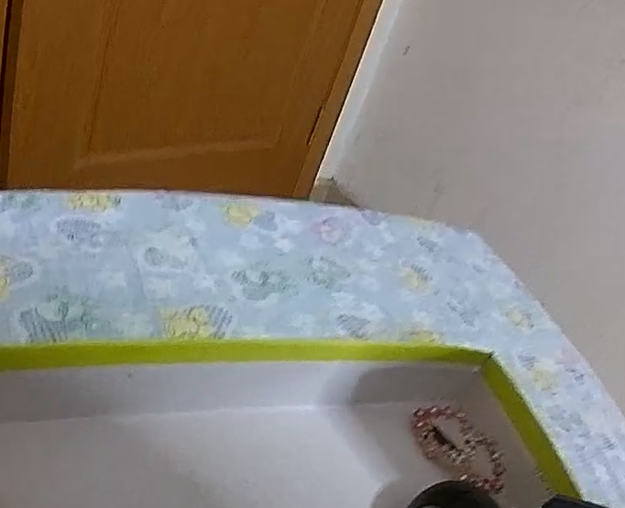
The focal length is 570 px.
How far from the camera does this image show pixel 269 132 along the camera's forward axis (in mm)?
1275

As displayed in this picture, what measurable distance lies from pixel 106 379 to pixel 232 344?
0.147ft

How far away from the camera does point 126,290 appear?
0.242m

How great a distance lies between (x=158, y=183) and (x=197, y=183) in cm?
11.0

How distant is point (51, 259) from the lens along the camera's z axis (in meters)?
0.241

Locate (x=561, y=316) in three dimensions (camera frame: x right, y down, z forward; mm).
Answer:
(580, 103, 1216)

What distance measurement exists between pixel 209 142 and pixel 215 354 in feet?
3.303

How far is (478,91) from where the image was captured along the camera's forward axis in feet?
4.121

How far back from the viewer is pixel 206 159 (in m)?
1.171

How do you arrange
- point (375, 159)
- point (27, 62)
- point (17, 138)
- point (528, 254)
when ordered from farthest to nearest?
point (375, 159) → point (528, 254) → point (17, 138) → point (27, 62)

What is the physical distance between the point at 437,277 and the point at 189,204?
0.169 meters

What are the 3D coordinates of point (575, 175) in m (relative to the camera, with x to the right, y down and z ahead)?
(0.582, -0.204, 1.141)

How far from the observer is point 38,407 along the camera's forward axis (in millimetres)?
162

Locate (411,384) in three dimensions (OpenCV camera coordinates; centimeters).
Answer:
(4.5, 5.5, 24.4)

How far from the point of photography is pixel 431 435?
23.6 centimetres

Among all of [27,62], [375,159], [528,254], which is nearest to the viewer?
[27,62]

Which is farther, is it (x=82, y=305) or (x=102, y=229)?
(x=102, y=229)

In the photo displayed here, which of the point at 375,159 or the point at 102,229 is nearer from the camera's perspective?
the point at 102,229

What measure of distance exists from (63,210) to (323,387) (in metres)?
0.165

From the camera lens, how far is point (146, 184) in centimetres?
107.5

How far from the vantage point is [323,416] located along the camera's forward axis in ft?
0.726

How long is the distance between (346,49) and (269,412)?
1.223 m

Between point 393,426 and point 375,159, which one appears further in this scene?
point 375,159
